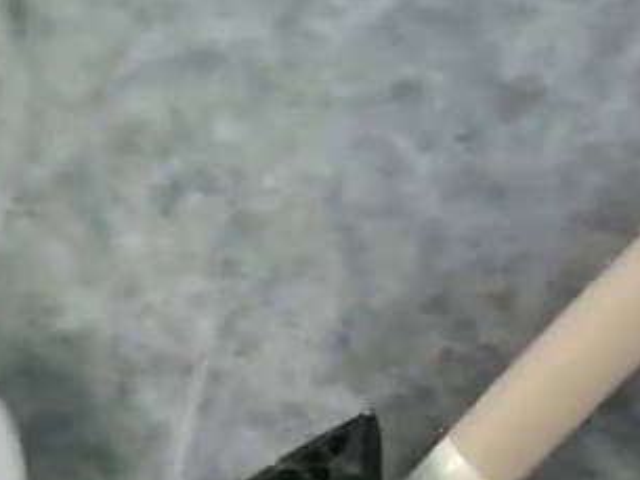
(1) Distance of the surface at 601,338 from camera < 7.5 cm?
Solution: Nope
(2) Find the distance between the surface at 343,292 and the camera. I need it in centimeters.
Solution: Close to 17 cm.
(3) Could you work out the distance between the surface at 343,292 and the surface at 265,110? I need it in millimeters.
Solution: 36 mm or so.
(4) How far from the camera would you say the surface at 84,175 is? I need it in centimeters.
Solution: That's 18 cm.
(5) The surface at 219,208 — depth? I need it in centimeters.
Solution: Depth: 18 cm.
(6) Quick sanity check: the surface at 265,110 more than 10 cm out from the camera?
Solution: Yep
